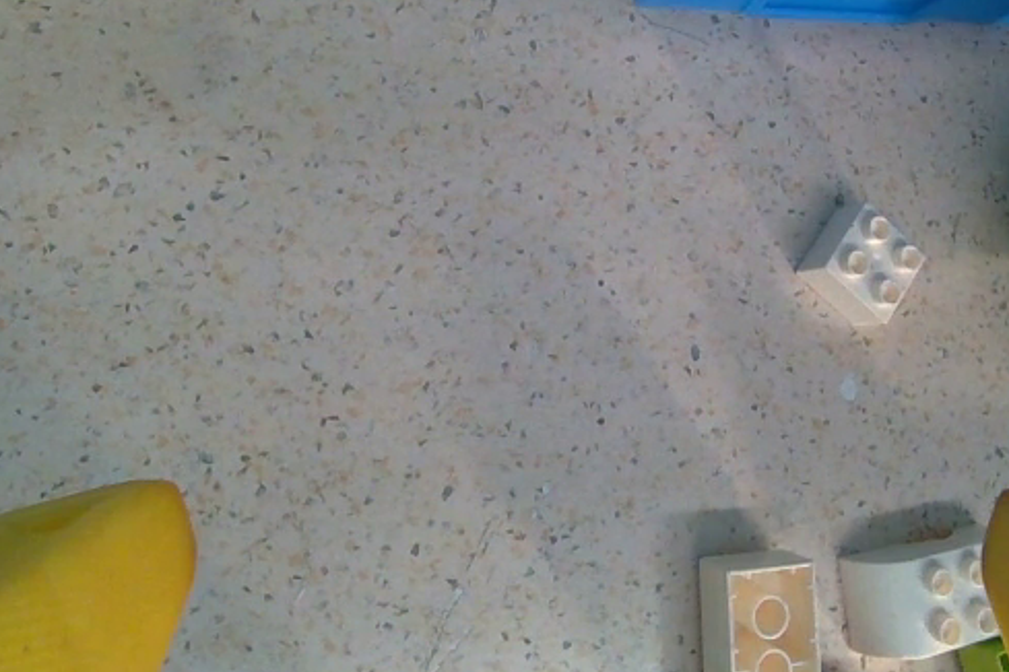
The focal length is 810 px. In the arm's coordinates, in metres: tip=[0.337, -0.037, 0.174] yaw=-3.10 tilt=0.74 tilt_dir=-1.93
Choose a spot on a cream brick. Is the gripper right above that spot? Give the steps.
Cream brick: at (760, 640)
Where the gripper would land: (407, 445)
Offset right in the picture ≈ 0.108 m
Offset up in the picture ≈ -0.059 m
Picture right, in the arm's axes = (cos(yaw), sin(yaw)) = (cos(-3.10), sin(-3.10)) = (-0.999, -0.042)
Picture up, in the arm's axes = (-sin(yaw), cos(yaw)) = (0.042, -0.999)
Move = offset right · picture right + offset up · picture up = 0.108 · (-0.999, -0.042) + (-0.059) · (0.042, -0.999) = (-0.110, 0.054) m
Target = tip + move = (0.337, -0.037) + (-0.110, 0.054) = (0.227, 0.017) m
Distance to move = √((-0.110)² + 0.054²) = 0.123 m
Lined up (within 0.02 m)? 0.123 ≥ 0.02, so no
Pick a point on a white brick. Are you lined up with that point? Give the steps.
White brick: at (863, 264)
Where the gripper would land: (407, 445)
Offset right in the picture ≈ 0.151 m
Offset up in the picture ≈ 0.062 m
Picture right, in the arm's axes = (cos(yaw), sin(yaw)) = (cos(-3.10), sin(-3.10)) = (-0.999, -0.042)
Picture up, in the arm's axes = (-sin(yaw), cos(yaw)) = (0.042, -0.999)
Move = offset right · picture right + offset up · picture up = 0.151 · (-0.999, -0.042) + 0.062 · (0.042, -0.999) = (-0.148, -0.068) m
Target = tip + move = (0.337, -0.037) + (-0.148, -0.068) = (0.189, -0.105) m
Distance to move = √((-0.148)² + (-0.068)²) = 0.163 m
Lined up (within 0.02 m)? 0.163 ≥ 0.02, so no
